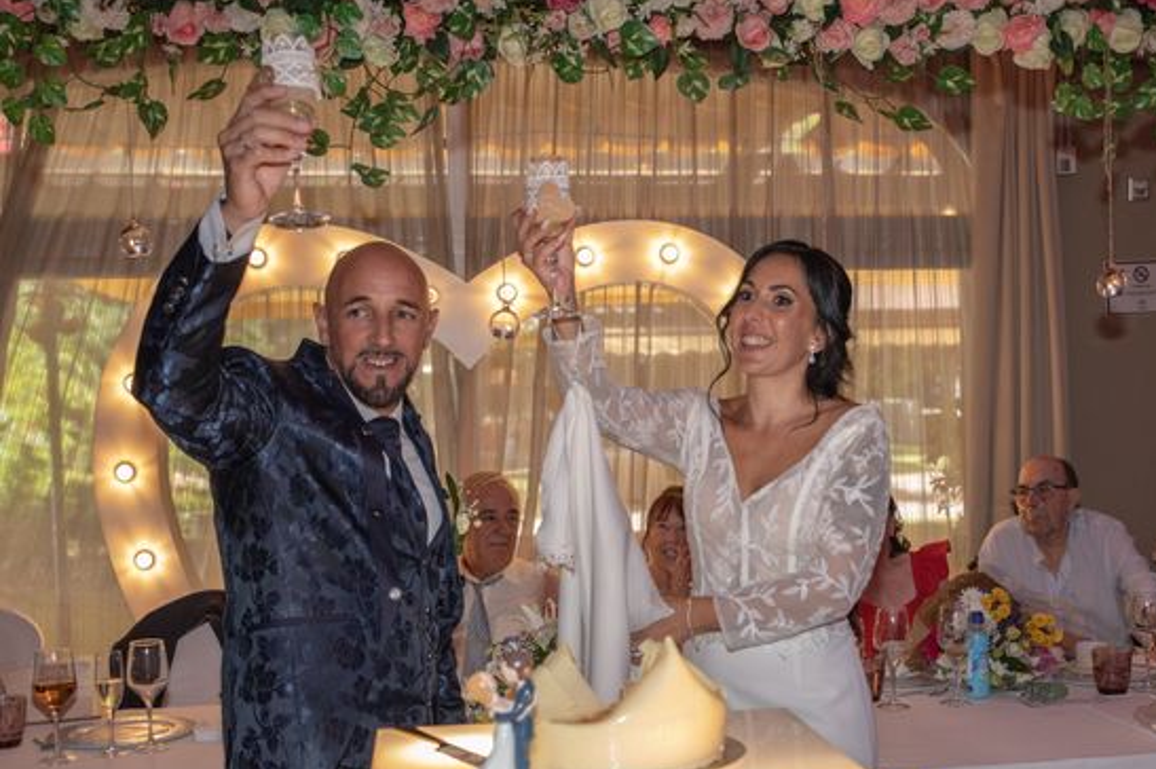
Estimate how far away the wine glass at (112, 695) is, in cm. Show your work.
Endpoints: (113, 647), (112, 755)
Actual size ≈ 23.1 cm
Apparent size = sqrt((113 - 112)^2 + (755 - 647)^2) = 108 px
Focal length ≈ 1580 px
Depth = focal length * actual size / apparent size = 1580 * 23.1 / 108 = 337.9 cm
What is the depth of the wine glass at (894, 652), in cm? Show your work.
Endpoints: (892, 612), (891, 707)
Actual size ≈ 22.5 cm
Apparent size = sqrt((892 - 891)^2 + (707 - 612)^2) = 95 px
Depth = focal length * actual size / apparent size = 1580 * 22.5 / 95 = 374.2 cm
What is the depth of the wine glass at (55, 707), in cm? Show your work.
Endpoints: (54, 650), (54, 762)
Actual size ≈ 23.1 cm
Apparent size = 762 - 650 = 112 px
Depth = focal length * actual size / apparent size = 1580 * 23.1 / 112 = 325.9 cm
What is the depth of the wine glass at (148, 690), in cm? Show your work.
Endpoints: (149, 638), (149, 747)
Actual size ≈ 22.5 cm
Apparent size = 747 - 638 = 109 px
Depth = focal length * actual size / apparent size = 1580 * 22.5 / 109 = 326.1 cm
